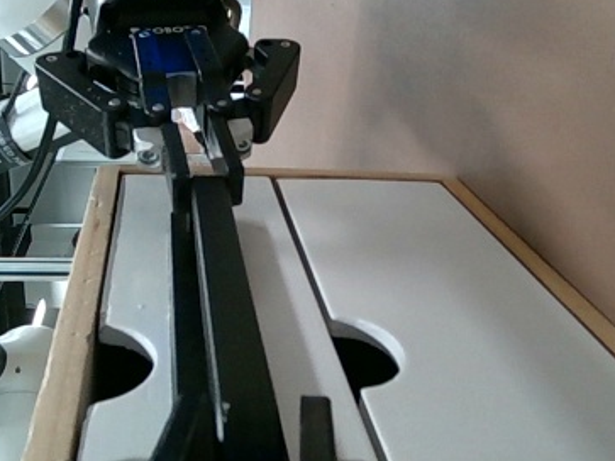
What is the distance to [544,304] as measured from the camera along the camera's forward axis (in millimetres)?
262

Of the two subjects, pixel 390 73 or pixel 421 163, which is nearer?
pixel 421 163

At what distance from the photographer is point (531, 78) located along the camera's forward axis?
0.309 meters

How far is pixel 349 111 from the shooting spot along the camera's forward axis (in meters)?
0.600

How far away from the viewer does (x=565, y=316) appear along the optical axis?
0.256 metres

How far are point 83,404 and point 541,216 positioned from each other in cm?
21.4

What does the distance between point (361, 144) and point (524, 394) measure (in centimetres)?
37.8

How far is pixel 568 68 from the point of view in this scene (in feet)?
0.923

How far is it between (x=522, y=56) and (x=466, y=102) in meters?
0.059

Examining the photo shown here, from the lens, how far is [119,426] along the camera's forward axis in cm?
17.8

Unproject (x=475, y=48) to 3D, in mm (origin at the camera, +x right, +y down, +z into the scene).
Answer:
(94, -103, 365)

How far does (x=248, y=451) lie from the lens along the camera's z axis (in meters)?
0.142

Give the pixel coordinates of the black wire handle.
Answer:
[224, 294]

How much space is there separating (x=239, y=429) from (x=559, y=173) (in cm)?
20.3

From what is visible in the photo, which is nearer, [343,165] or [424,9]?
[424,9]

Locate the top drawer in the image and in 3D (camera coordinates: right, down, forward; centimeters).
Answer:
(149, 294), at (-5.7, 2.3, 23.6)

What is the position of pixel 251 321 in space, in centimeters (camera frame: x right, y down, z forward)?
(-1.5, 2.4, 18.0)

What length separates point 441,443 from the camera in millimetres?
186

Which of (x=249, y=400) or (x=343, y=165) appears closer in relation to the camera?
(x=249, y=400)
